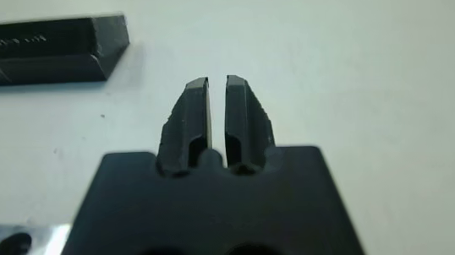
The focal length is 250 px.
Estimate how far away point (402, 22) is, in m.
0.23
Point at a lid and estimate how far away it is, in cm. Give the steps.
Position in the image: (31, 37)
Endpoints: (36, 20), (41, 83)
Size in the image = √((41 - 36)² + (83 - 20)²) = 63 px
Actual size ≈ 5.5 cm
Depth = focal length · actual size / size in the image = 250 · 5.5 / 63 = 21.8 cm
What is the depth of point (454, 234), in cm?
11.5
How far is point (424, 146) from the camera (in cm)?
14.7
